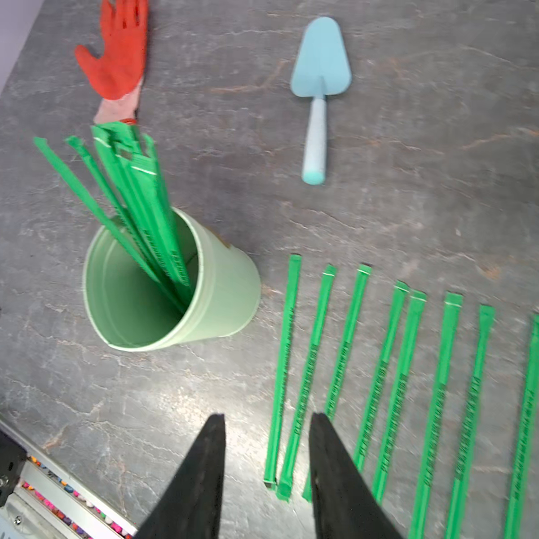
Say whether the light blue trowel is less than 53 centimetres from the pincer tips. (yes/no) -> Yes.
